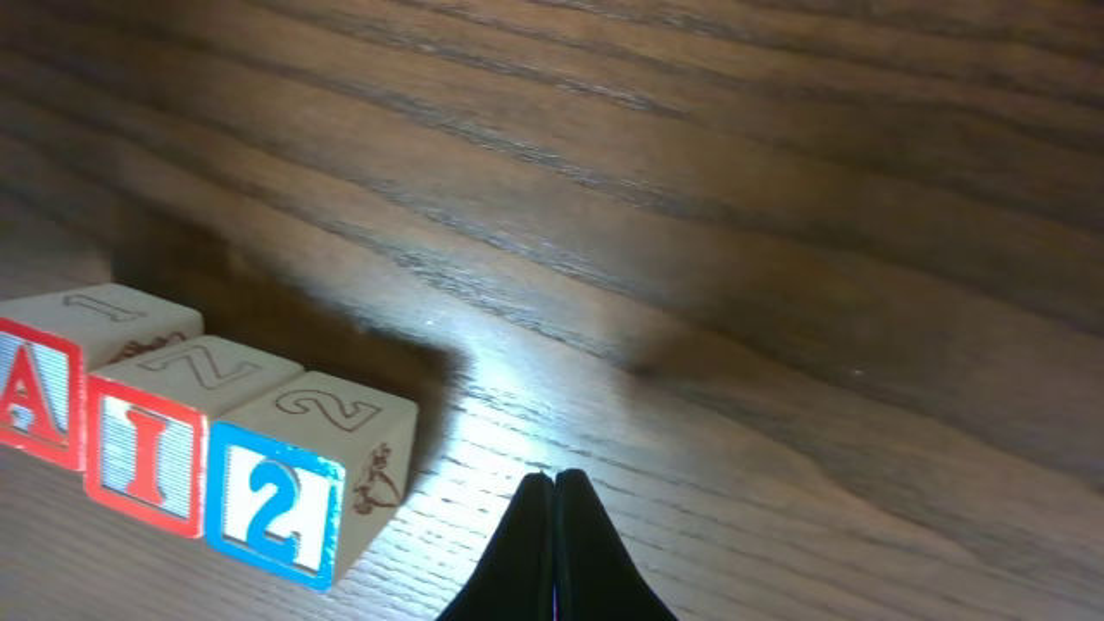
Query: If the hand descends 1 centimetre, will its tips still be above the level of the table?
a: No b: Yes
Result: b
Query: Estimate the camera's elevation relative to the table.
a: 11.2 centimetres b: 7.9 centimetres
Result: a
